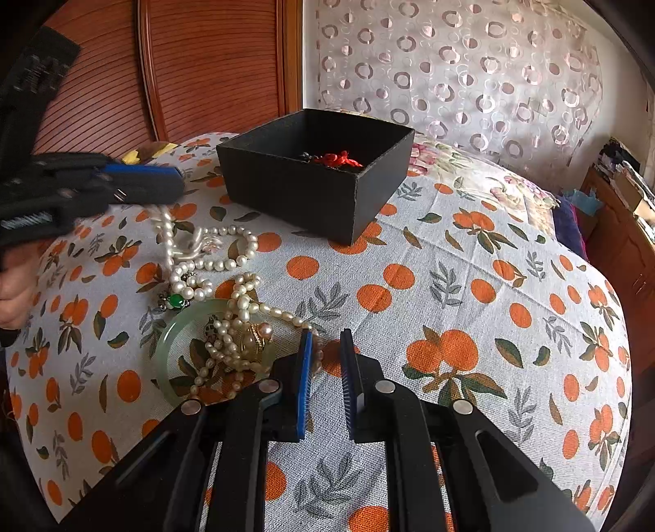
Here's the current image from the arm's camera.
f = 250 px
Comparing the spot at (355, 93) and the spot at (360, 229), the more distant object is the spot at (355, 93).
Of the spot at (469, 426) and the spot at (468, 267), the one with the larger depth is the spot at (468, 267).
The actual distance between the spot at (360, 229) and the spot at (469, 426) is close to 141 mm.
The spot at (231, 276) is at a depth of 159 mm.
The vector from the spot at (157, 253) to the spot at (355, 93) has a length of 2163 mm.
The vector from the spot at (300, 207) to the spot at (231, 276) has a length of 67 mm.
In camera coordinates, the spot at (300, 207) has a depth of 171 mm.
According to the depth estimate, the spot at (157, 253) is 174 mm from the camera.
